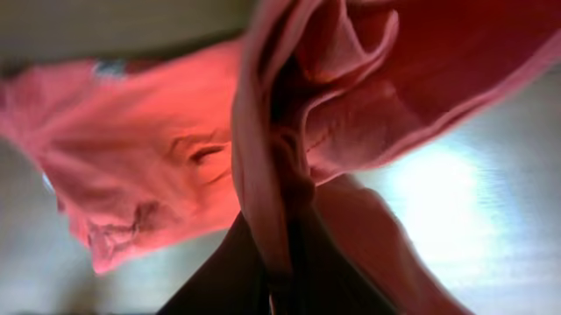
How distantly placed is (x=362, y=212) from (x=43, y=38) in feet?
1.44

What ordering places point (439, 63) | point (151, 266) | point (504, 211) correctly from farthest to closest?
point (151, 266), point (504, 211), point (439, 63)

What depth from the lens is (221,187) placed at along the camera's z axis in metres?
0.37

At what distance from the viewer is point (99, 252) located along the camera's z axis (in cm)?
42.2

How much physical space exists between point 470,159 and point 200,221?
1.134 ft

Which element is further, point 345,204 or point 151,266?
point 151,266

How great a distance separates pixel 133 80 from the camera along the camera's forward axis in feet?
1.06

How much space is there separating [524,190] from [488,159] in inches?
2.37

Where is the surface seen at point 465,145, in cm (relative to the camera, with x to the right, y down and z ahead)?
(21.2, -1.2, 31.8)

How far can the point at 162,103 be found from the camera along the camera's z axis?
336 millimetres

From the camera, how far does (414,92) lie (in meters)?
0.30

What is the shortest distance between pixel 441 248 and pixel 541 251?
0.394 feet

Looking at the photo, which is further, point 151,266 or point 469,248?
point 151,266

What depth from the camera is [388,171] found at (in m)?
0.34

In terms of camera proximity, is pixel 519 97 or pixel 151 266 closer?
pixel 519 97

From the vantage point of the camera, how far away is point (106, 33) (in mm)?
325

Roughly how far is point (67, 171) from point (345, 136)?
36.6cm

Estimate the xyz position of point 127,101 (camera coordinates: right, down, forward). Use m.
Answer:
(-0.180, -0.065, 0.339)

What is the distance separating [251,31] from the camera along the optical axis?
30.5 cm

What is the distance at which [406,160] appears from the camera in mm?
332

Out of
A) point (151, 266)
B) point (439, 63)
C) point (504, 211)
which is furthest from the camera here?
point (151, 266)

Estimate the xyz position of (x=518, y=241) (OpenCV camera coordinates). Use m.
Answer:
(0.302, 0.107, 0.353)

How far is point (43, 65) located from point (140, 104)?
0.442ft
